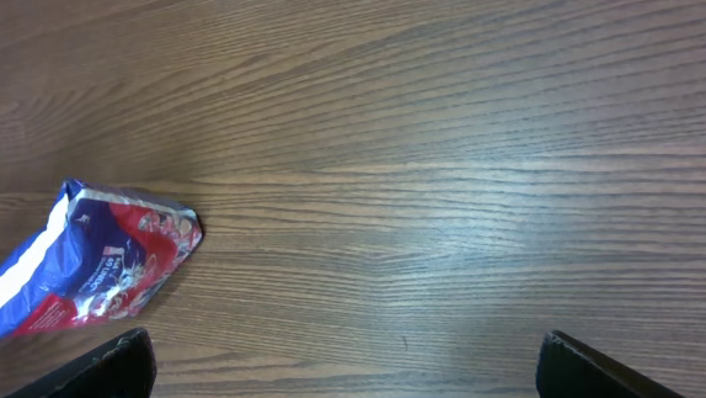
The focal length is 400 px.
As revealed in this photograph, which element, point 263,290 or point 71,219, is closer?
point 71,219

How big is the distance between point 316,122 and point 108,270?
20.8 centimetres

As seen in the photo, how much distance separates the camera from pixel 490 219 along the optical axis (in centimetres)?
30.2

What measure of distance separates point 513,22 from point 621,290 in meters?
0.213

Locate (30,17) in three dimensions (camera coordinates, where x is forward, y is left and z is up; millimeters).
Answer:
(530, 439, 246)

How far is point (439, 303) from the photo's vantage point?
0.305 metres

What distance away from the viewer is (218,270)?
37.4 cm

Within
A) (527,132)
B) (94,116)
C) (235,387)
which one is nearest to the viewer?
(527,132)

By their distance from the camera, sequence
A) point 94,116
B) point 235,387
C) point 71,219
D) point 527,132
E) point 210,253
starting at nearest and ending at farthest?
point 71,219
point 527,132
point 235,387
point 210,253
point 94,116

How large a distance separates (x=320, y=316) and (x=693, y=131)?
0.299 meters

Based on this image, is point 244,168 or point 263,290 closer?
point 263,290

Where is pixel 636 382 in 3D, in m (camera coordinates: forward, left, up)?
(0.068, -0.048, -0.031)

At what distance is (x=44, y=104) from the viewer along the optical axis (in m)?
0.494

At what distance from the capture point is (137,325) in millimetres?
397

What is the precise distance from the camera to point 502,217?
0.985 ft

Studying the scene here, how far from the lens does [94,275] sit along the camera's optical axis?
290mm

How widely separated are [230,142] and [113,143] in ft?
0.524

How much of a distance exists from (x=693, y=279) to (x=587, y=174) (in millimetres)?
90

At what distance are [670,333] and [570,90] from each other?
0.176 meters

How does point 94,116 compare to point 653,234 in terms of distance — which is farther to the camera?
point 94,116

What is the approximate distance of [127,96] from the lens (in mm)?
447

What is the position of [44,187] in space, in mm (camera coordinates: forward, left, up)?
(471, 374, 13)

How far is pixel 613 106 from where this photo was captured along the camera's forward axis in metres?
0.287
